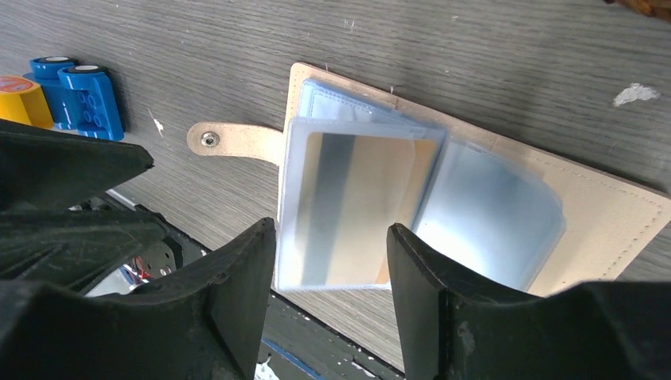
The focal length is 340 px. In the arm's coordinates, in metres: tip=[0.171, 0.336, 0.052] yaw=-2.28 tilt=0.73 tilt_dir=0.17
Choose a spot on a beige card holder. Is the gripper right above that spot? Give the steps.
Beige card holder: pixel (616, 213)
Going straight down, the gripper lands at: (330, 229)
Error right in the picture ≈ 0.097 m
Error up in the picture ≈ 0.021 m
Picture right, in the arm's axes = (cos(yaw), sin(yaw)) = (cos(-2.28), sin(-2.28)) = (-0.651, -0.759)
Picture up, in the arm's axes = (-sin(yaw), cos(yaw)) = (0.759, -0.651)
Move = error right * picture right + error up * picture up = 0.097 * (-0.651, -0.759) + 0.021 * (0.759, -0.651) = (-0.047, -0.087) m
New position = tip + move = (0.171, 0.336) + (-0.047, -0.087) = (0.124, 0.249) m
Length of the move = sqrt((-0.047)^2 + (-0.087)^2) = 0.099 m
Lined up (within 0.02 m)? 0.099 >= 0.02, so no
